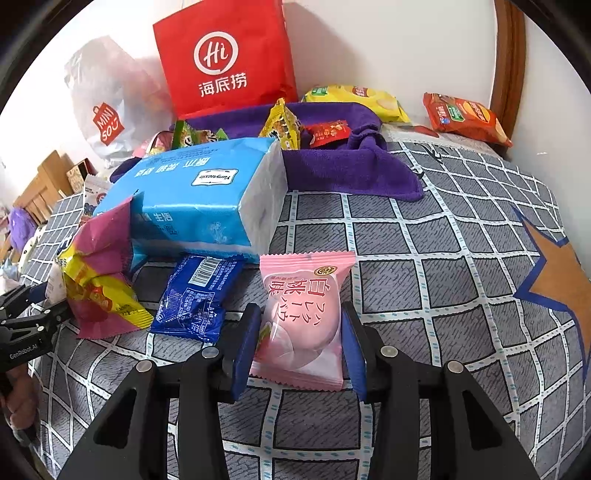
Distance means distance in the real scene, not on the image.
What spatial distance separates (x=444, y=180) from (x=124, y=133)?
55.2cm

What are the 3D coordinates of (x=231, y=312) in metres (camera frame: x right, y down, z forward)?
(-0.041, 0.036, 0.128)

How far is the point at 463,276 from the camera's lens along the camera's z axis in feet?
0.41

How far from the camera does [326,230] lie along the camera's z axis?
0.16 meters

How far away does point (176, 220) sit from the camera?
4.80 inches

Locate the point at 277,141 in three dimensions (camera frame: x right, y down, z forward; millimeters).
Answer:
(-17, -82, 157)

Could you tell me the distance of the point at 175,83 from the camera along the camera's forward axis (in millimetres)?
287

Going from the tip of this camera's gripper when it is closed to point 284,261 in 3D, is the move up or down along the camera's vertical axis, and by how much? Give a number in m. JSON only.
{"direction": "up", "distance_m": 0.031}

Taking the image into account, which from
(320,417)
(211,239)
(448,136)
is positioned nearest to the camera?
(320,417)

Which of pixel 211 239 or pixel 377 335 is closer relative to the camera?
pixel 377 335

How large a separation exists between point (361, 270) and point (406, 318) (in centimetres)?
4.1

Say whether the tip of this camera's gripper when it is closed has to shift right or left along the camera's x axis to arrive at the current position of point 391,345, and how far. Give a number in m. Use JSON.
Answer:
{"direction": "right", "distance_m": 0.047}

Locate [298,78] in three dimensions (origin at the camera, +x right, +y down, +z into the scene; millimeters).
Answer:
(-4, -350, 365)

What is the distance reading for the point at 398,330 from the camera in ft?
0.37

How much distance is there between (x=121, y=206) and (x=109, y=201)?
0.175 ft

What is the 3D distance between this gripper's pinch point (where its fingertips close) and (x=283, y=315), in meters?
0.03

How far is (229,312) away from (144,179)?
120 mm

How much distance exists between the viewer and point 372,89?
0.34 metres

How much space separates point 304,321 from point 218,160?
111 mm

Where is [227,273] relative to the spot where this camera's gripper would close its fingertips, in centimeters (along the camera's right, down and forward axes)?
(-4.6, -2.3, 0.5)

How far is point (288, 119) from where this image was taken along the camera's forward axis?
20.4cm

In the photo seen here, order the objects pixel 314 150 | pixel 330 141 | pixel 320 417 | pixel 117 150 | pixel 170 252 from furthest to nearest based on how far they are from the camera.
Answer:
pixel 117 150 → pixel 330 141 → pixel 314 150 → pixel 170 252 → pixel 320 417

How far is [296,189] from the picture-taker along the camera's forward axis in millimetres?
199

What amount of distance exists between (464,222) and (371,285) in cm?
10.7

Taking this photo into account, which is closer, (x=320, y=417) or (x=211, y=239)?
(x=320, y=417)

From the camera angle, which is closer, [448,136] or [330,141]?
[330,141]

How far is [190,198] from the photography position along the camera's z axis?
0.12 meters
